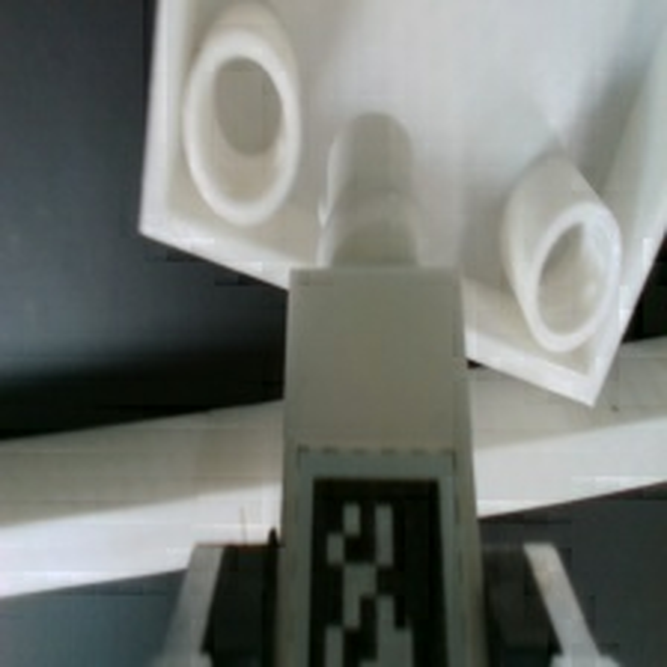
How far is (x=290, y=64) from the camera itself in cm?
14.3

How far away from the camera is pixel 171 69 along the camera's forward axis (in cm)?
13.0

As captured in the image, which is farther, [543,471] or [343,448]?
[543,471]

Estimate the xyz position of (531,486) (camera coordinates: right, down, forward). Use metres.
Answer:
(0.078, 0.036, 0.191)

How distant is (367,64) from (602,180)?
95 mm

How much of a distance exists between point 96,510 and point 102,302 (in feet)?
0.147

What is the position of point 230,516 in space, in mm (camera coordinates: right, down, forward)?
(-42, 41, 184)

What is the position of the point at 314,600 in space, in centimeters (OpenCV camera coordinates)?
(-0.4, 2.3, 7.0)

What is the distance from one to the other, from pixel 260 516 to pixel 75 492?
0.234 feet

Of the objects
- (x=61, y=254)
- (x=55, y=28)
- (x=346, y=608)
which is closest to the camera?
(x=346, y=608)

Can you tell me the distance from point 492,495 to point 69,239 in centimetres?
17.2

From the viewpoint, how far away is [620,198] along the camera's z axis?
0.173 meters

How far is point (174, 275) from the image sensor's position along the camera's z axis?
18.3 cm

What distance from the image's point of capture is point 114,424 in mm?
201

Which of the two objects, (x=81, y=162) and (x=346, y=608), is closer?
(x=346, y=608)

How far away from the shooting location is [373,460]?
0.241 ft

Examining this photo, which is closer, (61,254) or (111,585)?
(61,254)

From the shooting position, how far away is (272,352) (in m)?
0.197

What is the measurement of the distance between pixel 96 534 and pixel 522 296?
16.6cm

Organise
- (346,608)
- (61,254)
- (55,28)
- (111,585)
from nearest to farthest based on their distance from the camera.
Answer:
(346,608)
(55,28)
(61,254)
(111,585)

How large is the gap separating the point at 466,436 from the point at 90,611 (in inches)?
8.87

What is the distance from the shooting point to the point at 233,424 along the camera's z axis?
19.9 centimetres

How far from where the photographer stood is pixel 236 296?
0.188m
